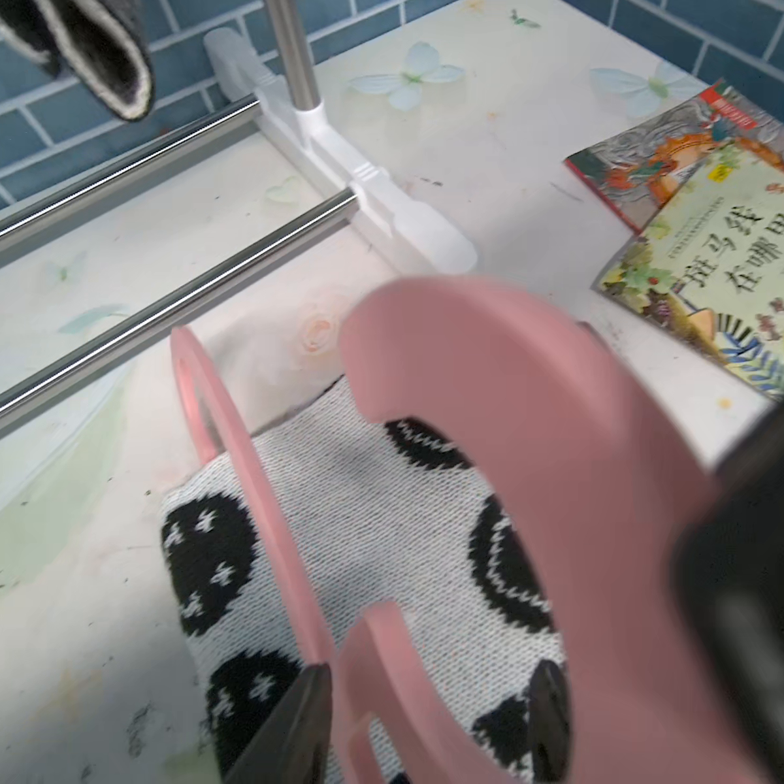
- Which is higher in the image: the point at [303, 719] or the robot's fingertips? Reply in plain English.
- The robot's fingertips are higher in the image.
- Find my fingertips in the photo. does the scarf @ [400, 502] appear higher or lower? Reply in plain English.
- In the photo, the scarf @ [400, 502] appears higher than the fingertips.
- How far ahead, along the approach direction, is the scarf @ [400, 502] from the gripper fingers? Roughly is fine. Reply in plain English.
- Depth-wise, along the approach, the scarf @ [400, 502] lies in front of the fingers by 4 in.
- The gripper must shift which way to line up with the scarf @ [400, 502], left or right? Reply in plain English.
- The scarf @ [400, 502] lies to the gripper's left.
